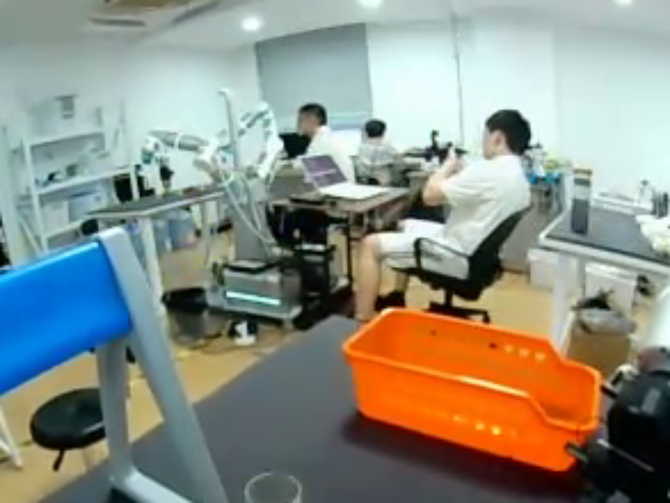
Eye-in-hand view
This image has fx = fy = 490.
Question: Can you estimate how far the surface at (536, 229) is from the surface at (538, 136) (feet)? Return JSON.
Answer: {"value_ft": 5}

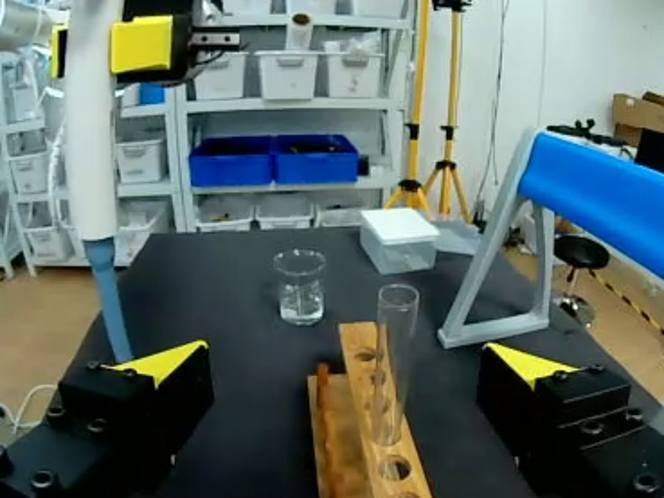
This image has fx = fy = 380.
Question: Can you estimate how far the surface at (353, 151) is from the surface at (369, 439) (feet)? Return JSON.
Answer: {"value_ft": 6}

